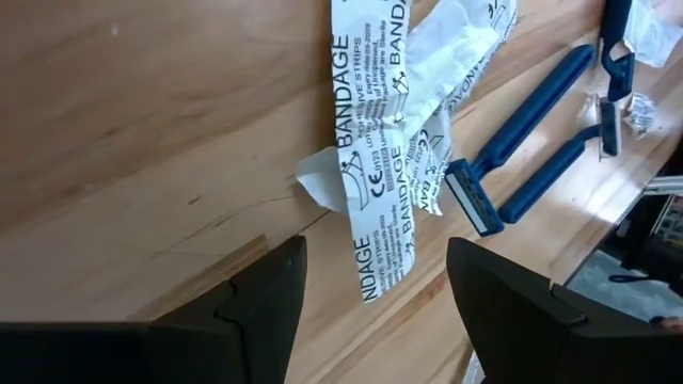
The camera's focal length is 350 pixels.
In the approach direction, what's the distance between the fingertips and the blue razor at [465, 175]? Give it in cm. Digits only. 3.6
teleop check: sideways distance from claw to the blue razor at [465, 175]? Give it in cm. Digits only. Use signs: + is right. 3.9
